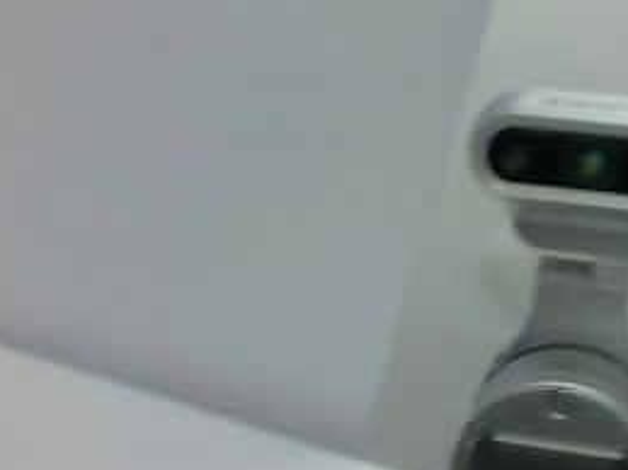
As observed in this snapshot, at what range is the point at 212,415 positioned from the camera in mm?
848

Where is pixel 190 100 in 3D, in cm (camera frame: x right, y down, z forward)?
(-7.3, -7.9, 86.7)

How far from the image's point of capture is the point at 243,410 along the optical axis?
889 mm

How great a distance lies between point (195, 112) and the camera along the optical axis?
2.846ft

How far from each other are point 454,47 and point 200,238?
0.187 meters

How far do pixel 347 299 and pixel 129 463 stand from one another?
7.86 inches

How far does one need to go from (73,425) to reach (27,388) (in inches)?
1.99

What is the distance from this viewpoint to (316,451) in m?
0.837

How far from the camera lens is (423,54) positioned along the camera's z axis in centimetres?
84.9

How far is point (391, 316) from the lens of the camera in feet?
2.867

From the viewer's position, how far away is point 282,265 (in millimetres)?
876

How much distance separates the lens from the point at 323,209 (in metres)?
0.869

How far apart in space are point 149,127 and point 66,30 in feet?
0.244

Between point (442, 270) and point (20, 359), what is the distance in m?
1.068

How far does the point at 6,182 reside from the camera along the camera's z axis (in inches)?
34.72

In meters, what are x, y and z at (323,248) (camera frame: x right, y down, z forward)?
(0.006, 0.008, 0.873)

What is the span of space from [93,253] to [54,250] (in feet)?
0.077

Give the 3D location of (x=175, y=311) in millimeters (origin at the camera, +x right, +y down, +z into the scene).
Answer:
(-83, 46, 884)
